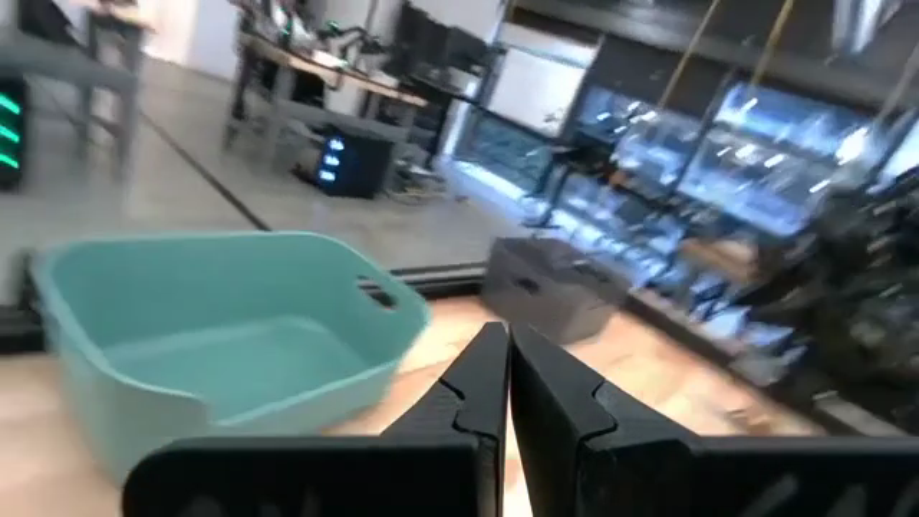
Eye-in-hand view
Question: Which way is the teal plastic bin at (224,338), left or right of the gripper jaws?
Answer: left

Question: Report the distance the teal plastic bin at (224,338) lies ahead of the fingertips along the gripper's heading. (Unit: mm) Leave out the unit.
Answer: 211

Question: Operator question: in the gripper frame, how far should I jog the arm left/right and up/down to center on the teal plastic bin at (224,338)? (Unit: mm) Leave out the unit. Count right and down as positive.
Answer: [-191, 117]

